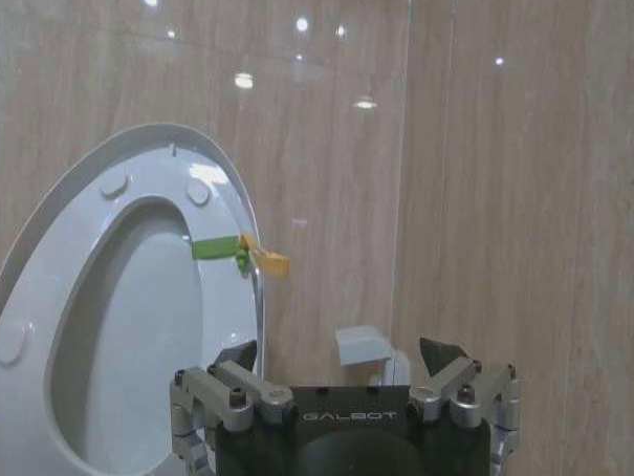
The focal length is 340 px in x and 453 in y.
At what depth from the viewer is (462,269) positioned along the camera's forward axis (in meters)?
0.566

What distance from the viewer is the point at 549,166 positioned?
1.309 ft

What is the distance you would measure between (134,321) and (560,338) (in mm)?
581

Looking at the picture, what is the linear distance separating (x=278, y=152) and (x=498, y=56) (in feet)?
1.658

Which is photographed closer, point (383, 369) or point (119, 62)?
point (383, 369)

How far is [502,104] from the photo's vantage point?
0.505 meters

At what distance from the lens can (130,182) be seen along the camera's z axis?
54.4 centimetres

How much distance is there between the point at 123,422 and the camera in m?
0.528

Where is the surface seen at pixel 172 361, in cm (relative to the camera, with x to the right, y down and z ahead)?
(-22.7, 14.5, 53.8)

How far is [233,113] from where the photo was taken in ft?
2.800

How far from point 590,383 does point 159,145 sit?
2.065 feet

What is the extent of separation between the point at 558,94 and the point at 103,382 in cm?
69.6

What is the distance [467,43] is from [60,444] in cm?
80.4

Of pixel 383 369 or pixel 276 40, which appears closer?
pixel 383 369

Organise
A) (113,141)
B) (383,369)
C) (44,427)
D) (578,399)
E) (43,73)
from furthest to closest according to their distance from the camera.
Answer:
1. (43,73)
2. (383,369)
3. (113,141)
4. (44,427)
5. (578,399)

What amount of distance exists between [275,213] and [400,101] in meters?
0.397

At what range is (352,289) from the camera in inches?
33.91

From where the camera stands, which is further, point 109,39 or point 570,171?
point 109,39

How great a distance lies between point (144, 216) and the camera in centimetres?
55.2

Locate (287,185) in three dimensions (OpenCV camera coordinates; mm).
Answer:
(-73, -99, 855)

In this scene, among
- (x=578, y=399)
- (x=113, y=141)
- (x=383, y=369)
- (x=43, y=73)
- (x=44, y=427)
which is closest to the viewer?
(x=578, y=399)

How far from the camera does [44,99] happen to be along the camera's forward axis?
84.0 centimetres

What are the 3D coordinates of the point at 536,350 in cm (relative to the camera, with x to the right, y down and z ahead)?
(25.8, 9.9, 39.1)
